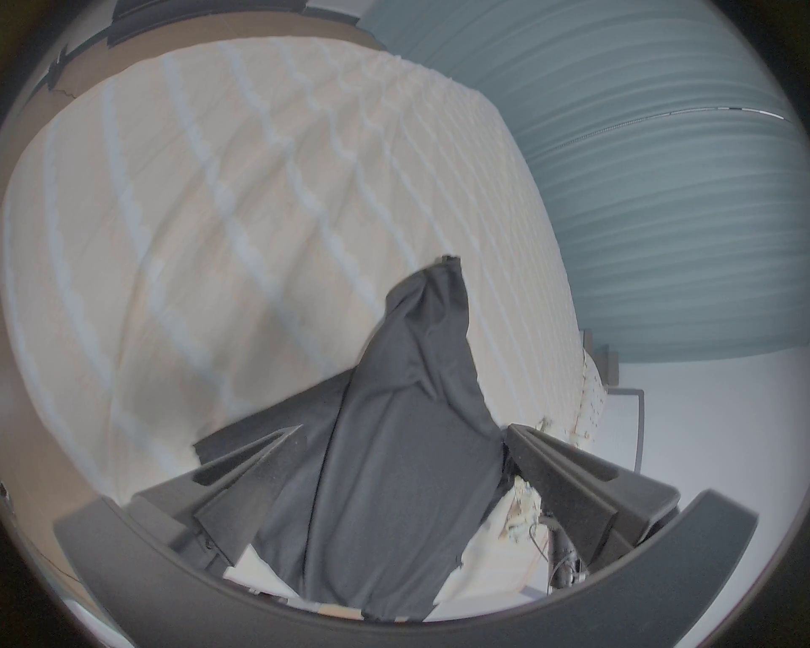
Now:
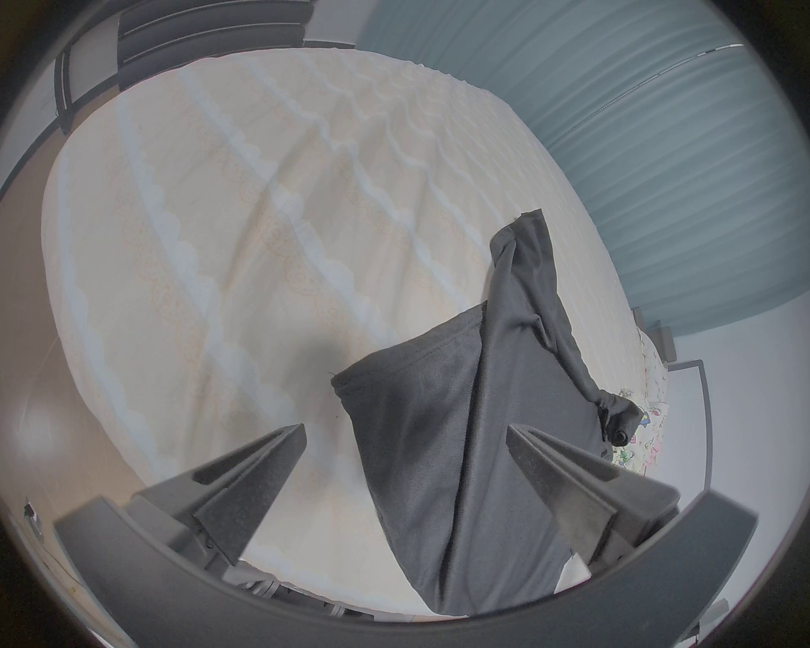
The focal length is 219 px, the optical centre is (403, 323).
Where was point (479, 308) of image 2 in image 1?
[346, 374]
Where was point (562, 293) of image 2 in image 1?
[477, 336]
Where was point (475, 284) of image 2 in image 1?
[351, 347]
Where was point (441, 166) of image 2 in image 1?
[351, 203]
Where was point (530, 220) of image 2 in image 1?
[443, 270]
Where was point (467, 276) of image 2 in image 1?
[342, 338]
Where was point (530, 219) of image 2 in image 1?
[443, 269]
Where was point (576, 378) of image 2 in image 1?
[471, 422]
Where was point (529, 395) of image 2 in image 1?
[397, 446]
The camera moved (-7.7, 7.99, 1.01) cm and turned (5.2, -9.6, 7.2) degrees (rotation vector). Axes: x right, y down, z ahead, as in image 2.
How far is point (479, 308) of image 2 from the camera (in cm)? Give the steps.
In image 1: (346, 374)
Lens distortion: small
Without the rotation = (346, 374) rotated by (-5.2, 9.6, -7.2) degrees = (391, 398)
Parallax in y = 398 - 308 = 90 px
Pixels from centre = 398 - 323 = 75 px
Depth = (focal length * move down - pixels from centre * move ahead) / parallax = (219 * 7.99 - 75 * 1.01) / 90 = (1749.81 - 75.75) / 90 = 1674.06 / 90 = 18.6 cm
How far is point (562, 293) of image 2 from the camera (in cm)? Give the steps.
In image 1: (477, 336)
Lens distortion: too large to triangulate
Depth by eye: about 30.9 cm
